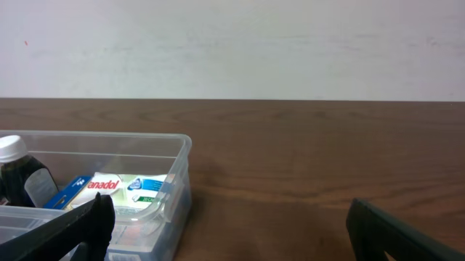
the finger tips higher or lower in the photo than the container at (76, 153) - lower
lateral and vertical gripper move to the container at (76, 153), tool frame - left: 22.5 centimeters, down: 10.2 centimeters
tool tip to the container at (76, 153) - 33.1 centimeters
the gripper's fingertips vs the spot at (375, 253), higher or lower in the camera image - higher
